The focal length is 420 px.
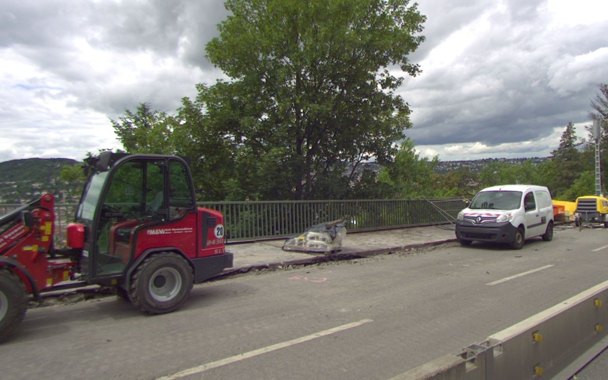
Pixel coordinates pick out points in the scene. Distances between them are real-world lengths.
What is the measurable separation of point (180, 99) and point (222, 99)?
126cm

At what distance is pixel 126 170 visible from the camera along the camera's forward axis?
5.44 meters

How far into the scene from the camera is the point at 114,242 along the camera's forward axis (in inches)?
210

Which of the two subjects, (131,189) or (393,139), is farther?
(393,139)

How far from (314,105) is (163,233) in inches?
298

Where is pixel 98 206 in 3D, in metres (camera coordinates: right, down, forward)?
(-2.44, 0.19, 5.22)

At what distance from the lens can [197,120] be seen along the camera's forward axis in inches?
535

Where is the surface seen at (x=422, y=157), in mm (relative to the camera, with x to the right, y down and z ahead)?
(7847, -2062, 27642)

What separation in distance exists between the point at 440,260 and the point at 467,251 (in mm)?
1802

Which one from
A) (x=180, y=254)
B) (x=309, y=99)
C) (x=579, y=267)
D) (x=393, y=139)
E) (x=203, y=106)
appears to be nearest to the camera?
(x=180, y=254)

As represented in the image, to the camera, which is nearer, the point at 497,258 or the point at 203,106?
the point at 497,258

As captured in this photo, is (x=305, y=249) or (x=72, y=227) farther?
(x=305, y=249)

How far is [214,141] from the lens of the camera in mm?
16313

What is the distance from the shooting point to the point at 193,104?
14.1 meters

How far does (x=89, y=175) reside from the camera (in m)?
5.90

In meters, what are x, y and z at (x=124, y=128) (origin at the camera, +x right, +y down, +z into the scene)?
(-9.27, -3.06, 22.64)

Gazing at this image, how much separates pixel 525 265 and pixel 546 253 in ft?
7.78

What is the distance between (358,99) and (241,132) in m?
4.62

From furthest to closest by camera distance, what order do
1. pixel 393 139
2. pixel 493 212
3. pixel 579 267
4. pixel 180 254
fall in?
pixel 393 139
pixel 493 212
pixel 579 267
pixel 180 254

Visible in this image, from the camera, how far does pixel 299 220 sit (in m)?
15.1

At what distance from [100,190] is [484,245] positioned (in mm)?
10131

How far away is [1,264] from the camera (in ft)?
15.8

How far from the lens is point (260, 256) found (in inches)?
364
